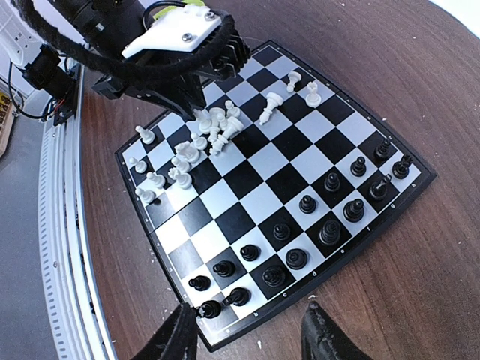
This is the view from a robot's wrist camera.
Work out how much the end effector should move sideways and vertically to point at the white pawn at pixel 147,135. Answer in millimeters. 125 mm to the left and 14 mm up, roughly.
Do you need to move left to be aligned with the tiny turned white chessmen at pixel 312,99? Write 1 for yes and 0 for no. 0
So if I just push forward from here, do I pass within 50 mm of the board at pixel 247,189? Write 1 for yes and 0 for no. 1
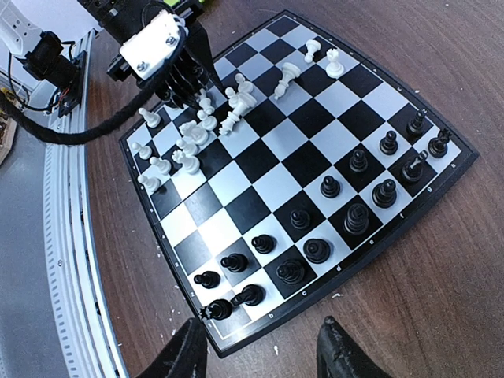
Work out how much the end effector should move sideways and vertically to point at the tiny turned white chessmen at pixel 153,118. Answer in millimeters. 122 mm to the left and 44 mm up, roughly.
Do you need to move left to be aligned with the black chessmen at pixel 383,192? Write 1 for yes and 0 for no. 0
